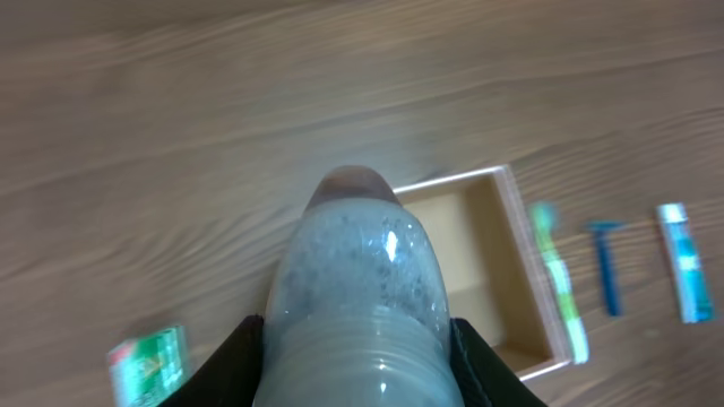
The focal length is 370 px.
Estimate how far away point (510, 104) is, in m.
0.482
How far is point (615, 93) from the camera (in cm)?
50.7
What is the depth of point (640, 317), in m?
0.448
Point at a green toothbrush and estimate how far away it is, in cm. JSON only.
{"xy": [541, 209], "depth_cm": 45.8}
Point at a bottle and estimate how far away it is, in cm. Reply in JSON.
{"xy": [358, 323], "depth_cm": 7.6}
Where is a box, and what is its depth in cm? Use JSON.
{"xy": [466, 205], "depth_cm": 44.5}
